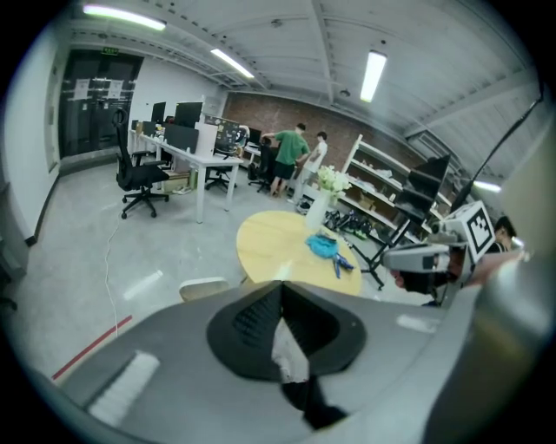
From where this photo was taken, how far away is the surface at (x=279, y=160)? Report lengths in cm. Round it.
about 248 cm
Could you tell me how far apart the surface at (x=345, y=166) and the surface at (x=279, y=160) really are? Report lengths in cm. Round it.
about 150 cm
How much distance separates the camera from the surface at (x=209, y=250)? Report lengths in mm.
about 1190 mm
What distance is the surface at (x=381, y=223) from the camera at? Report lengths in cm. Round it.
about 299 cm
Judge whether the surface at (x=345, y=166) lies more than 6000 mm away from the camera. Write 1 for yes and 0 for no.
0
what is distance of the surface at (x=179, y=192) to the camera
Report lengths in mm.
about 1734 mm
